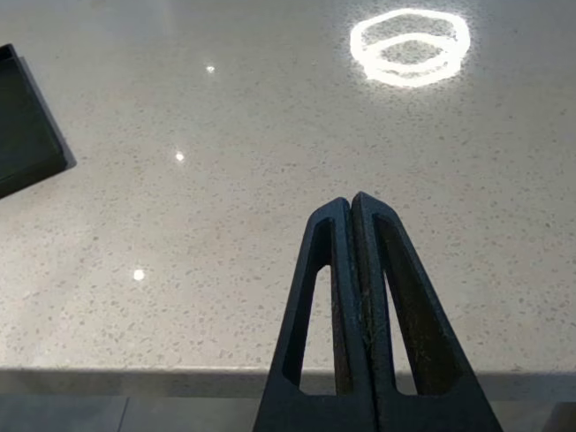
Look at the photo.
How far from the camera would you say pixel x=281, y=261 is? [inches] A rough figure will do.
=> 15 inches, roughly.
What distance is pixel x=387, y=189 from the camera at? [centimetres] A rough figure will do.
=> It's about 42 centimetres away.
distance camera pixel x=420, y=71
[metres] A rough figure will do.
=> About 0.52 metres.
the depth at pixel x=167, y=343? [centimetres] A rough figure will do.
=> Estimated at 35 centimetres.
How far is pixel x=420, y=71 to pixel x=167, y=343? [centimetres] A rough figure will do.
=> I get 33 centimetres.
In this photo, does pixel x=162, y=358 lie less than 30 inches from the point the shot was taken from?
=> yes
